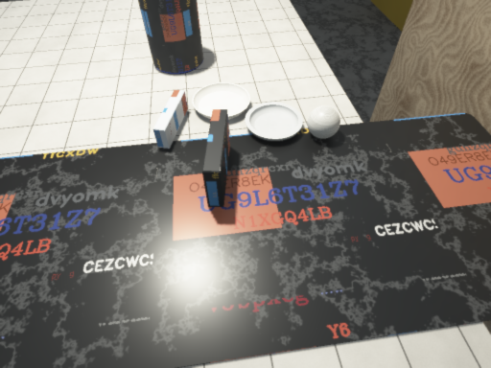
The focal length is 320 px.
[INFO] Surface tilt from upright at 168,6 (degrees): 0
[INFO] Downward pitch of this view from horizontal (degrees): 50
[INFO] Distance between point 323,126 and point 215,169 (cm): 14.0
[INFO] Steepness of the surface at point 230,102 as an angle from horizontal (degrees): 0
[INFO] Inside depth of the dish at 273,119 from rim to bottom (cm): 0.8
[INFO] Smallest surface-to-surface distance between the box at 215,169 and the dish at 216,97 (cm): 3.9
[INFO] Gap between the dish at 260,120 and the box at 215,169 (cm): 2.7
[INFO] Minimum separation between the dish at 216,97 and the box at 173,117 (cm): 0.7
